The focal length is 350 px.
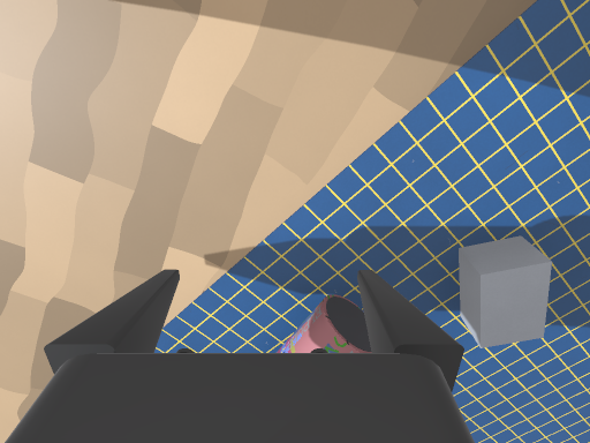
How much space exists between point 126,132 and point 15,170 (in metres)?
0.05

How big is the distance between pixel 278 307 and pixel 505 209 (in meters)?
0.11

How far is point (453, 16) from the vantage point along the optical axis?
119mm

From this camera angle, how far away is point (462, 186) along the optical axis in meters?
0.15

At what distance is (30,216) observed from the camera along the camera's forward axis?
0.496ft

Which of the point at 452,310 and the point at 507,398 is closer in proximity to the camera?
the point at 452,310

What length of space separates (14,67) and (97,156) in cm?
3.9

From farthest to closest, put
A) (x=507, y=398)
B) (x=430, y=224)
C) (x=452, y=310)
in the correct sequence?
(x=507, y=398), (x=452, y=310), (x=430, y=224)

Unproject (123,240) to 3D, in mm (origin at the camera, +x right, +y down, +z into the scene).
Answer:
(-76, 8, 157)

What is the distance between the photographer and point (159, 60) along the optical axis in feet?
0.41

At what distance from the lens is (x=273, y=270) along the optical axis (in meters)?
0.16

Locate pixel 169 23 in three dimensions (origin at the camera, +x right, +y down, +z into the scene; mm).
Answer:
(-42, -67, 119)

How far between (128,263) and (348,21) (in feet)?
0.45

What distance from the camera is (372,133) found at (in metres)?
0.14

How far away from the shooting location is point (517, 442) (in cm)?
22.4

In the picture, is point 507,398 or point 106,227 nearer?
point 106,227

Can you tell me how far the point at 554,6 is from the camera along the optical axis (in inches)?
4.62
